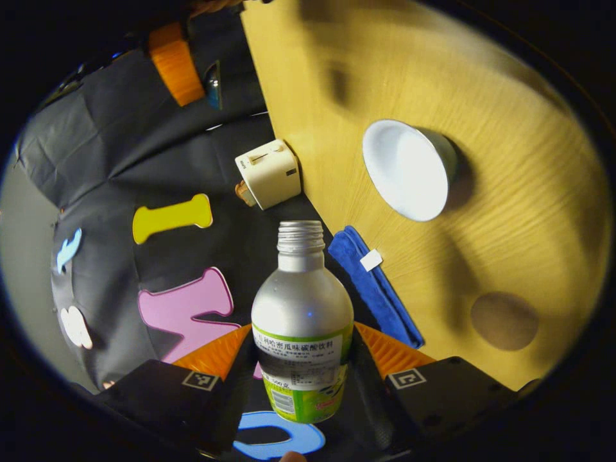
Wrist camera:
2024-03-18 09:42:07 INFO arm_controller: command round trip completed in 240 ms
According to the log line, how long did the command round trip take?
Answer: The command round trip took 240 ms.
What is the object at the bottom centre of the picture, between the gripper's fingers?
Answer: A silver bottle with a green label
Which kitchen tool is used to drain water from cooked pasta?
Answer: A colander
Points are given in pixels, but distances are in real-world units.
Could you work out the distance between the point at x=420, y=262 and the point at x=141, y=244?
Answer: 72.3 cm
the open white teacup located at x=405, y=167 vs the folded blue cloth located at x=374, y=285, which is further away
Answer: the folded blue cloth
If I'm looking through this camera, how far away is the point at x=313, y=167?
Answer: 45.4 cm
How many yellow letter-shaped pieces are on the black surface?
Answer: There is one yellow letter-shaped piece.
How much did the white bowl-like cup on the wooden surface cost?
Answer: The photo doesn't show its price, so I can't tell.
